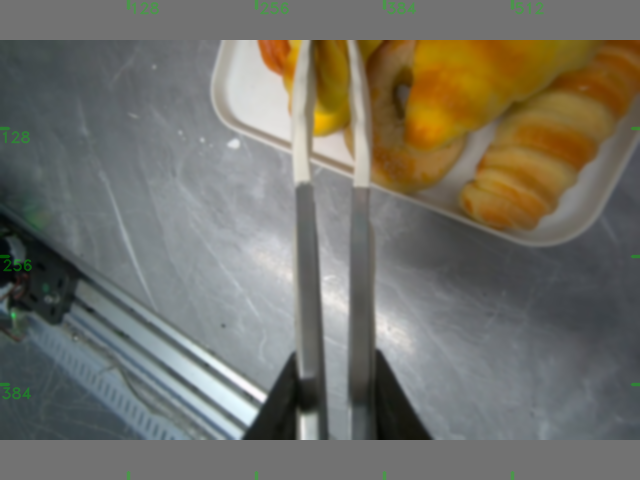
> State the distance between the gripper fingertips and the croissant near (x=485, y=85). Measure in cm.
Approx. 13.2 cm
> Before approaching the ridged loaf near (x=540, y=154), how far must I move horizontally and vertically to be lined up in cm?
Right: 12.0 cm and up: 6.8 cm
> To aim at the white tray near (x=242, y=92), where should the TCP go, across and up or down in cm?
Left: 8.1 cm and up: 10.4 cm
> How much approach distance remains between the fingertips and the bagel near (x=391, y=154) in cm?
Approx. 8.8 cm
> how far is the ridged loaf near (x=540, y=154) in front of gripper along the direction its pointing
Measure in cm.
Approx. 7.1 cm
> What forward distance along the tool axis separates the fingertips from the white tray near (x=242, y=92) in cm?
Approx. 17.4 cm
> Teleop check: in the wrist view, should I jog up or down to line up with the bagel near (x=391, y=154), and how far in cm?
Up: 6.5 cm
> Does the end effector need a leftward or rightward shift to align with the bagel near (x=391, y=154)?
Right
